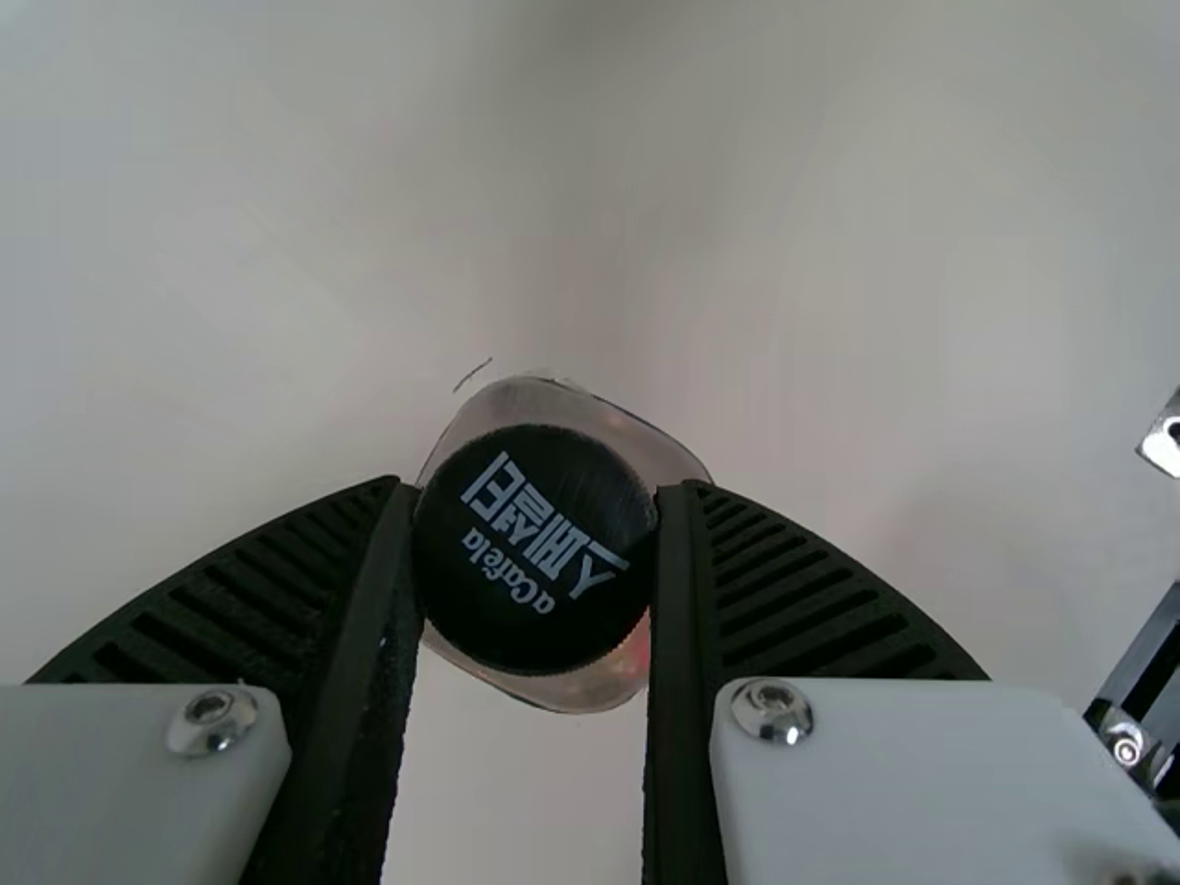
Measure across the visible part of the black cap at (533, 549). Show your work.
Actual size ≈ 3.9 cm
Edge pixels: (524, 673), (543, 427)
Apparent size = √((543 - 524)² + (673 - 427)²) = 247 px
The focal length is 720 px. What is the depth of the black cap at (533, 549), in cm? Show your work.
Distance from the camera = focal length × actual size / apparent size = 720 × 3.9 / 247 = 11.4 cm
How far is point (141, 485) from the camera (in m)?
0.32
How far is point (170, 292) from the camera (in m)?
0.34
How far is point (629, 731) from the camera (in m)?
0.29
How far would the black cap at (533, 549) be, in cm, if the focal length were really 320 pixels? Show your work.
Distance from the camera = focal length × actual size / apparent size = 320 × 3.9 / 247 = 5.1 cm
